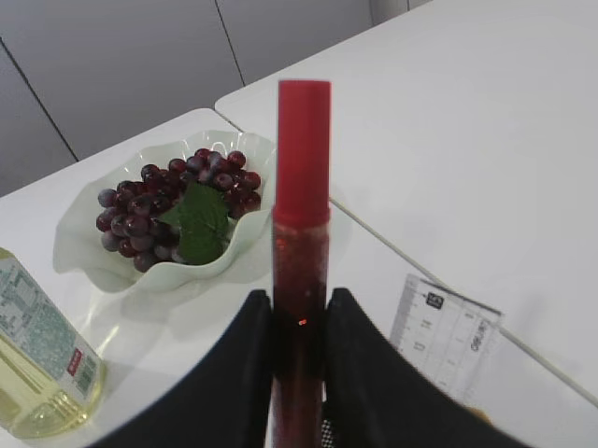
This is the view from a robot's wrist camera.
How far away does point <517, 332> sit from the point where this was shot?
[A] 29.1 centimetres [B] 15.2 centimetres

A

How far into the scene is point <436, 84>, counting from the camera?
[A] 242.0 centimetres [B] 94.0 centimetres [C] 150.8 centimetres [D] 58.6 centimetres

D

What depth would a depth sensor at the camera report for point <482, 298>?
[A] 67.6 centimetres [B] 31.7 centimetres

B

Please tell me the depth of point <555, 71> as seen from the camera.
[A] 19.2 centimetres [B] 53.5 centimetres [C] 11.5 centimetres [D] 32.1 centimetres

B

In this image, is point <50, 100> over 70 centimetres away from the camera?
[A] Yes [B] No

A

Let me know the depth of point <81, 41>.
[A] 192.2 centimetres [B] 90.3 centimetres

B

